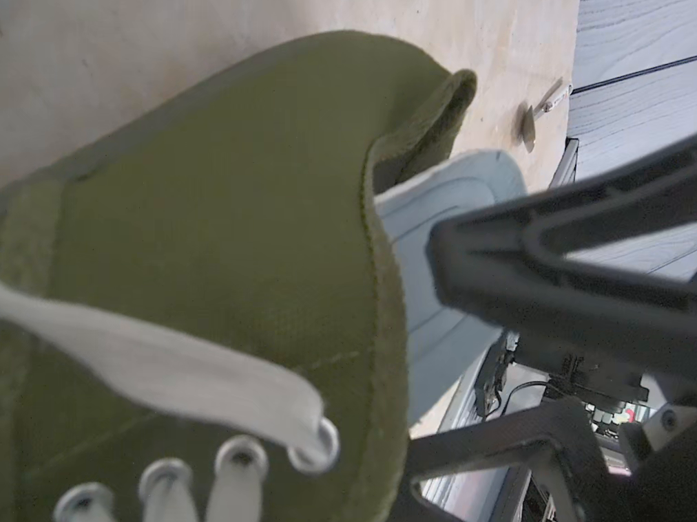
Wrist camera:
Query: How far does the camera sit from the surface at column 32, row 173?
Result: 95 mm or so.
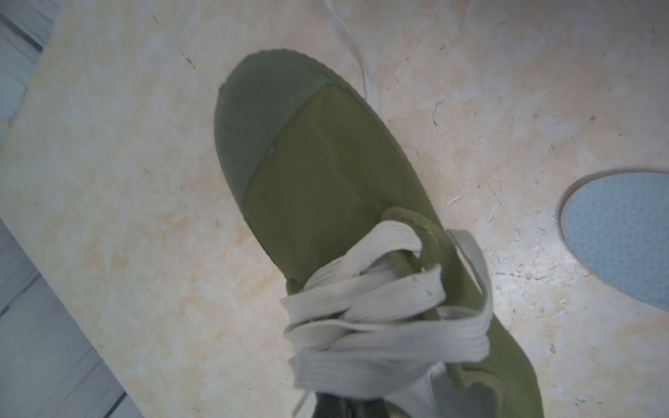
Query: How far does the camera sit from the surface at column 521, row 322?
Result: 195 mm or so.
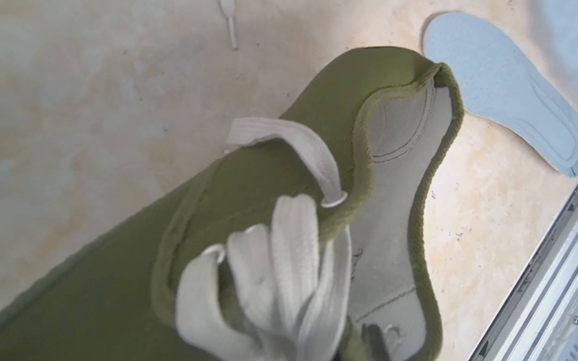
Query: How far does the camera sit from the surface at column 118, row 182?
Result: 219 mm or so.
